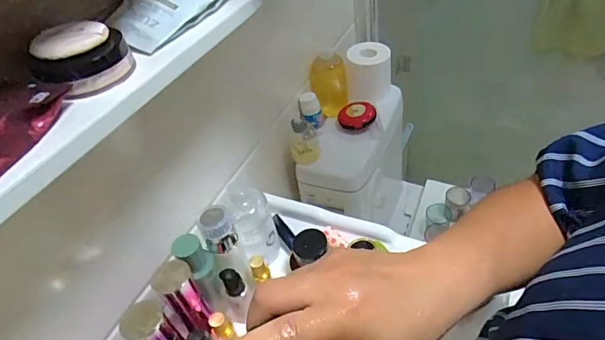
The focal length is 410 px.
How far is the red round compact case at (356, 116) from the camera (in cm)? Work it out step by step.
Edges: (337, 116), (376, 116)
Physical size ~ 8.6 cm
Size in pixels = 376 - 337 = 39 px
Depth = focal length * physical size / size in pixels = 410 * 8.6 / 39 = 90.4 cm
